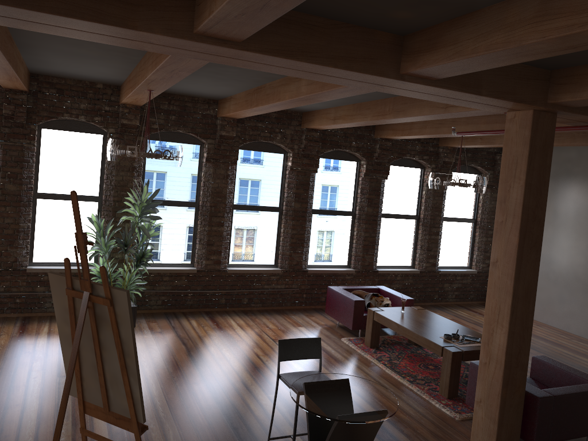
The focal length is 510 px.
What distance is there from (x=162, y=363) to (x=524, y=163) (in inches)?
176

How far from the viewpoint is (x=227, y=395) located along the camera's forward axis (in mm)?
5273

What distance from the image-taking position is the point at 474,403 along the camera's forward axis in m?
4.70

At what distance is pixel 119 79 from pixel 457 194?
22.7 ft

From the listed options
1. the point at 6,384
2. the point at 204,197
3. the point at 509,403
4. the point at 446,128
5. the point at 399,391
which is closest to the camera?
the point at 509,403

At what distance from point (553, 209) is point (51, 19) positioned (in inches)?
358

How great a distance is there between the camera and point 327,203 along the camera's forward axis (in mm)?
9213

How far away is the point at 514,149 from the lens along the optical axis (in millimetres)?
4461

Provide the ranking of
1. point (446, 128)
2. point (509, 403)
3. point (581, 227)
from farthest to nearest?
point (581, 227) > point (446, 128) > point (509, 403)

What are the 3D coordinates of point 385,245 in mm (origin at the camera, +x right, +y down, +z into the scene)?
(1759, 931, 9768)

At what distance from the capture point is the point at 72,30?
3.01 m

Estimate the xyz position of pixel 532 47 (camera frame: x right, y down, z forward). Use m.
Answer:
(1.24, -0.78, 2.65)

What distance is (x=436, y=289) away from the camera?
10136 millimetres

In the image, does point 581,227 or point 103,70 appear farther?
point 581,227

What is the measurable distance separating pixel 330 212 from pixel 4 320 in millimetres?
5329

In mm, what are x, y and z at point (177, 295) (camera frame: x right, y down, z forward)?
(-1849, 1558, 8051)

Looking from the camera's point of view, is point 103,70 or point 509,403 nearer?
point 509,403

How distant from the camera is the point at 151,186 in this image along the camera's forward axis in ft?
26.1

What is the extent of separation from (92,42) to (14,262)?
3919 millimetres

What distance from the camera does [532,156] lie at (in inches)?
171

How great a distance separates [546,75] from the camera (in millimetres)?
4163

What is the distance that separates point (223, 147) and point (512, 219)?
15.8ft

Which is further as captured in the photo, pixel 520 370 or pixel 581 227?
pixel 581 227
